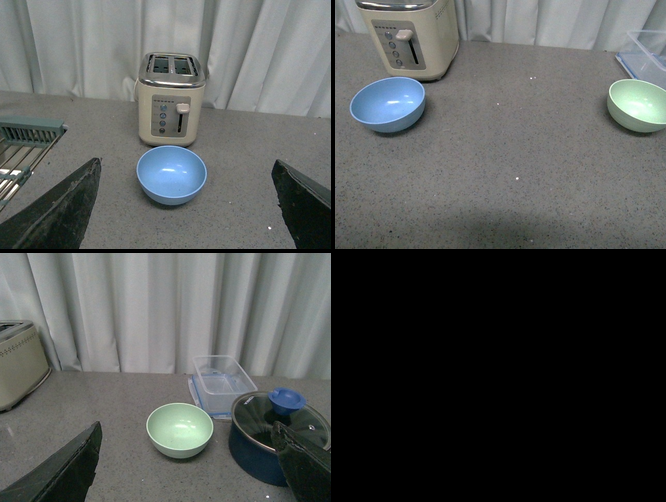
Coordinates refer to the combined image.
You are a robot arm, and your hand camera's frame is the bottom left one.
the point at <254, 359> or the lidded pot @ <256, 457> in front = lidded pot @ <256, 457>
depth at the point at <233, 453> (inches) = 16
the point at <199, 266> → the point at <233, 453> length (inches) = 18
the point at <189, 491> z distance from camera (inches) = 14
